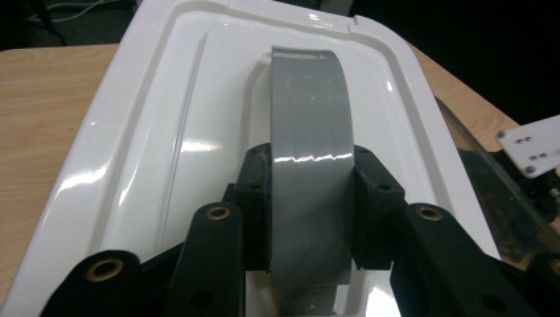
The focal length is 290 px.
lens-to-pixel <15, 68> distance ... 0.390 metres.
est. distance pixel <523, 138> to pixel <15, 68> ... 0.608 metres.
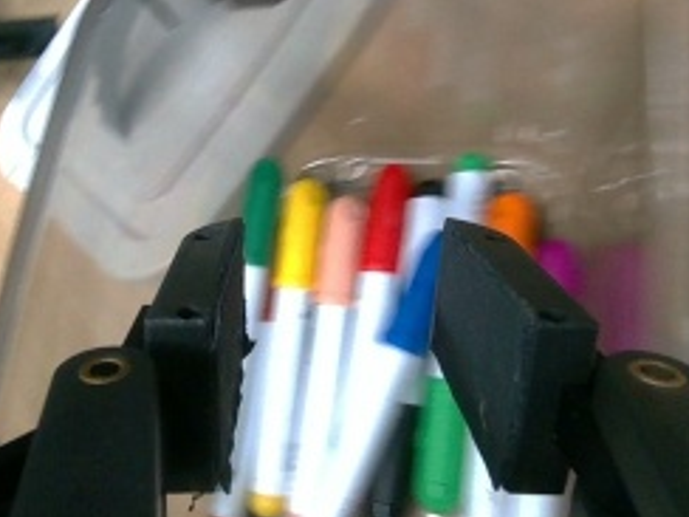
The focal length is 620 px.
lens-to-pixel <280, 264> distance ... 0.253 metres.
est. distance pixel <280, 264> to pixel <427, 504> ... 0.106 metres.
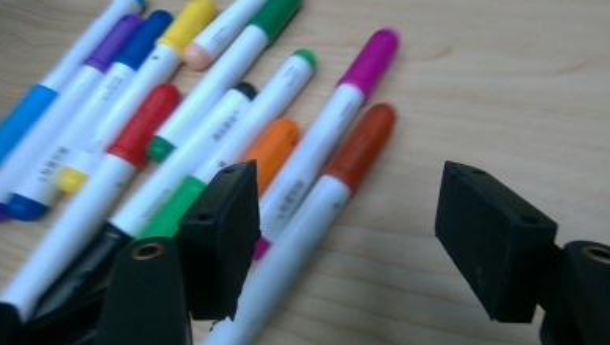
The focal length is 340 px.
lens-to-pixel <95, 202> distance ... 0.152 metres.
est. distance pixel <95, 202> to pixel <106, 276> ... 0.033 metres.
